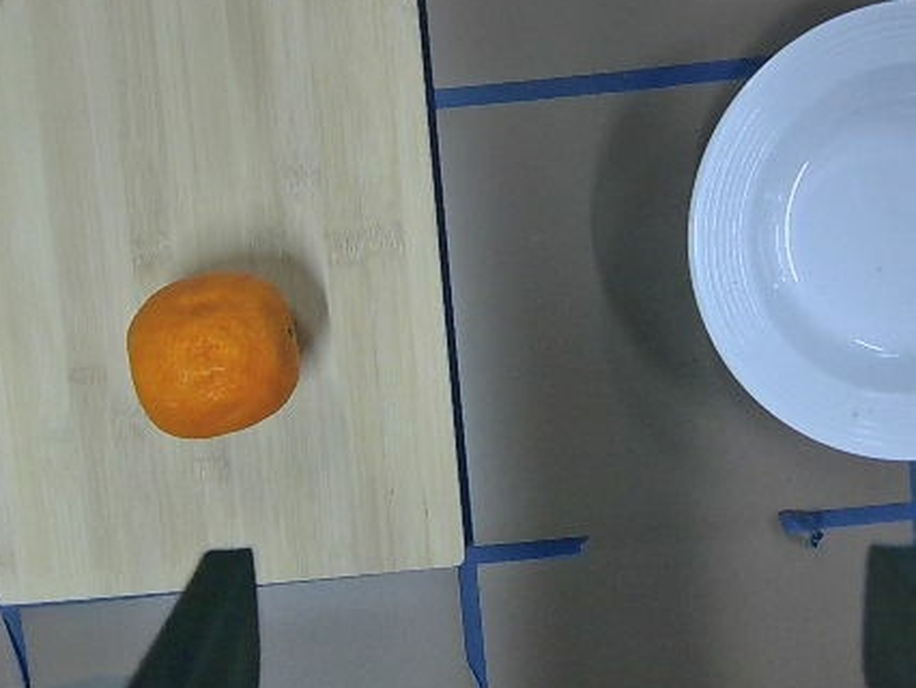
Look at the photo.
(1) Tell me the width of the orange in the real world.
(a) 46 millimetres (b) 29 millimetres (c) 19 millimetres (d) 73 millimetres
Solution: (d)
(2) Can you tell how far the orange is from the camera?
(a) 435 millimetres (b) 264 millimetres
Solution: (a)
